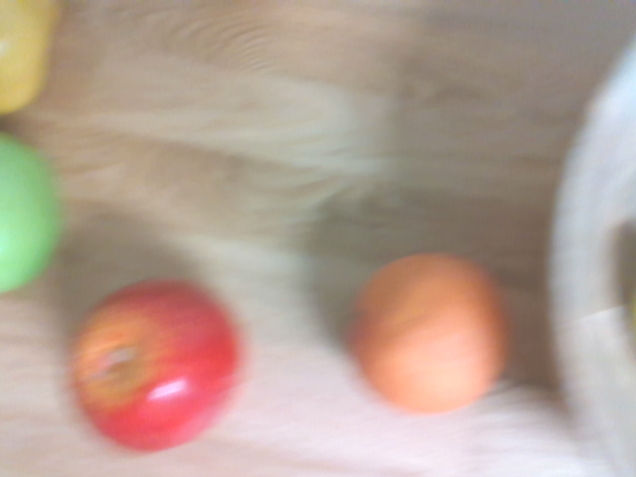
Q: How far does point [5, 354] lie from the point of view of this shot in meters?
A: 0.321
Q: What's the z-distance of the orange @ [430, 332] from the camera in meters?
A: 0.269
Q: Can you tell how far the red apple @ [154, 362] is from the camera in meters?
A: 0.261
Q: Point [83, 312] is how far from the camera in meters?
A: 0.328
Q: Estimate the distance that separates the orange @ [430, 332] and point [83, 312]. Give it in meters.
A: 0.186
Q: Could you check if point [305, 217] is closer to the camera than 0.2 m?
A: No.
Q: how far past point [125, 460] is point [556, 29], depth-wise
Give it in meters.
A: 0.057
